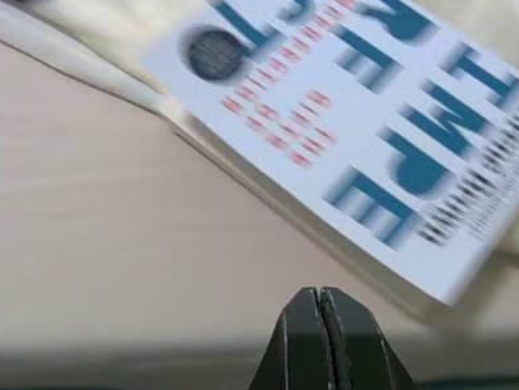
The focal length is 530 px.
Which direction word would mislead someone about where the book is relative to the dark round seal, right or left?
left
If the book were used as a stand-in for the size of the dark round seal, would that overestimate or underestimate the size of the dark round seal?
overestimate
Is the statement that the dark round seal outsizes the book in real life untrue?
yes
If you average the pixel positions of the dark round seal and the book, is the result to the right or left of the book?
left
